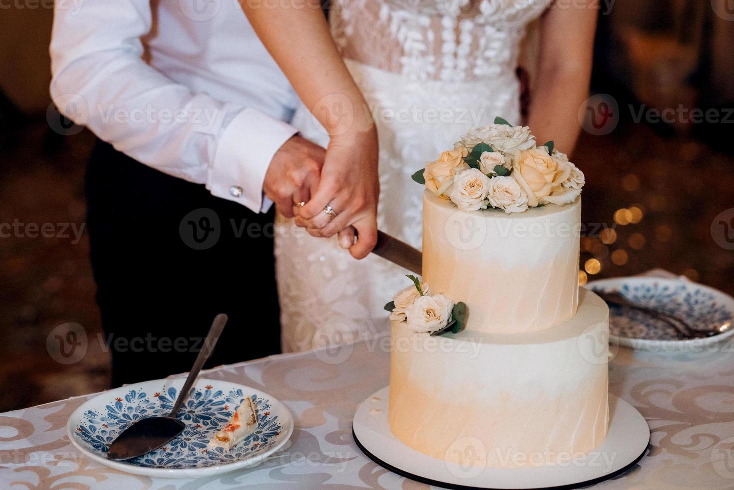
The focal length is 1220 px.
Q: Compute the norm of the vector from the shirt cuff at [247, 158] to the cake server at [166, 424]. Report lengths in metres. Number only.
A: 0.41
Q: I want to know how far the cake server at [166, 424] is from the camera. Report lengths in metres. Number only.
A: 1.20
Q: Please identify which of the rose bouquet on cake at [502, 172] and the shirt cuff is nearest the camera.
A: rose bouquet on cake
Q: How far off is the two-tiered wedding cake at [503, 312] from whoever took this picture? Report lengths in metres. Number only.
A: 1.15
